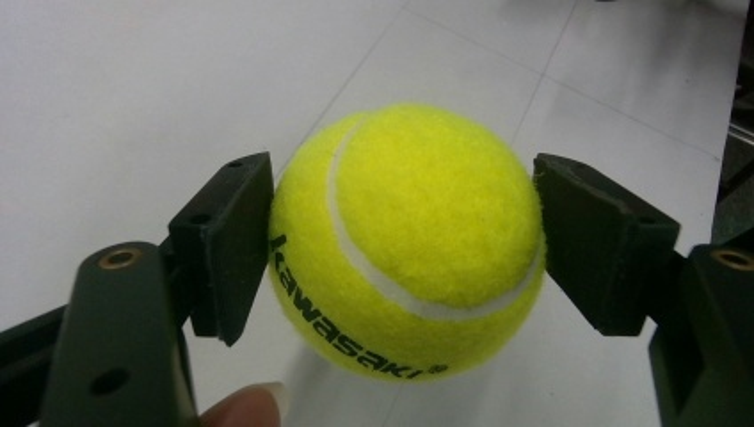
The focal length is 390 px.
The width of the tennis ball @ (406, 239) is 6.4cm.
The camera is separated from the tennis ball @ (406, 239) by 7.7cm.
